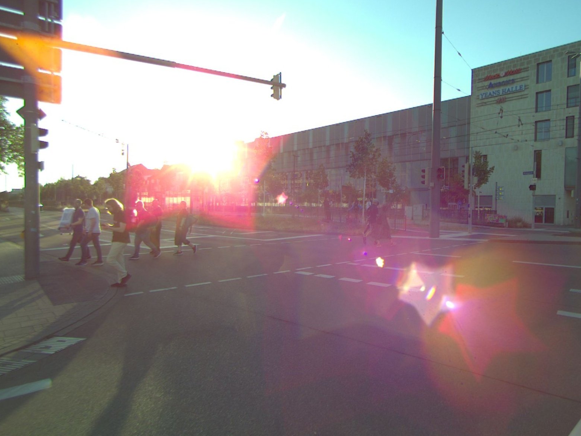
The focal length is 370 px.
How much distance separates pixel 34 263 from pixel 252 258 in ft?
19.3

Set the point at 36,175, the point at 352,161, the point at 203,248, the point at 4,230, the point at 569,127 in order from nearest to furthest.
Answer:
the point at 36,175, the point at 203,248, the point at 352,161, the point at 4,230, the point at 569,127

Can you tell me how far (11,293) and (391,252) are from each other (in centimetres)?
949

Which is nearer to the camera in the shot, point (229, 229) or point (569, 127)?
point (229, 229)

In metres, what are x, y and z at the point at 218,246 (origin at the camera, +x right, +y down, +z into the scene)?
(-2.67, 1.02, 14.08)

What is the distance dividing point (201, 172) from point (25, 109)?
27.5m

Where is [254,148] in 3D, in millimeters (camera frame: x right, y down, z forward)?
(-2656, -5018, 28181)

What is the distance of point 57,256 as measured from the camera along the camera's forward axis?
1191 cm

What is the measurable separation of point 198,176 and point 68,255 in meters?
25.6

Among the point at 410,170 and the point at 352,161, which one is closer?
the point at 352,161

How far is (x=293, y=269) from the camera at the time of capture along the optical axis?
29.9 ft

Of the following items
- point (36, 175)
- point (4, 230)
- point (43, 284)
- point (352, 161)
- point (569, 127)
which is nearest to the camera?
point (43, 284)

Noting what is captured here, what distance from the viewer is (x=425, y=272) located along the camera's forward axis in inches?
328

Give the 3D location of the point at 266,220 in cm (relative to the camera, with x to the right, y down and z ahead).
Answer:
(-170, 16, 2649)

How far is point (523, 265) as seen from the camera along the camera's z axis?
29.0 ft

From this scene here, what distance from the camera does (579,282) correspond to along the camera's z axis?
7036 mm

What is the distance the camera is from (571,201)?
4378cm

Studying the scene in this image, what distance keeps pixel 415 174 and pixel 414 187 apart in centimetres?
208

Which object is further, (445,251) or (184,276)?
(445,251)

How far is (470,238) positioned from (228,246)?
1036cm

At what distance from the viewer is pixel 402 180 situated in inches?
2384

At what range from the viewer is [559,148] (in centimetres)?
4305

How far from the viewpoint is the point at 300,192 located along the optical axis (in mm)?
73098
